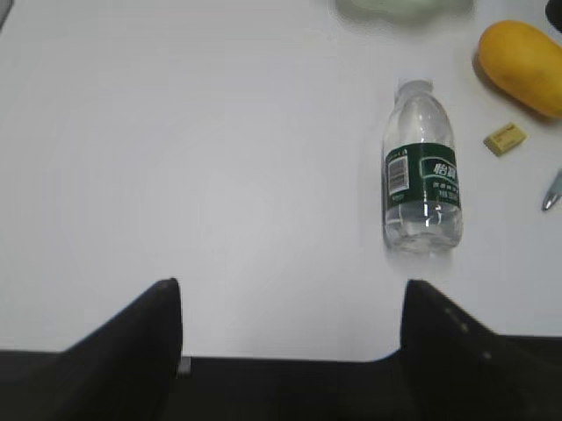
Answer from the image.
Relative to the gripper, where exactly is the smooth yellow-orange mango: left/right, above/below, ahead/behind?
Right by 22.5 cm, up by 5.0 cm and forward by 34.3 cm
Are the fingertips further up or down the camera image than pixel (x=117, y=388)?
Up
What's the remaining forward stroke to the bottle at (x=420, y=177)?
23.2 cm
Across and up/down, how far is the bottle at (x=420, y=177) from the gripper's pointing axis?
Right by 10.7 cm and down by 3.5 cm
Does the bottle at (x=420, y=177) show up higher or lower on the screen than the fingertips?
Higher
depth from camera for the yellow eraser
42.0 cm
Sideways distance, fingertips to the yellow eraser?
Right by 21.6 cm
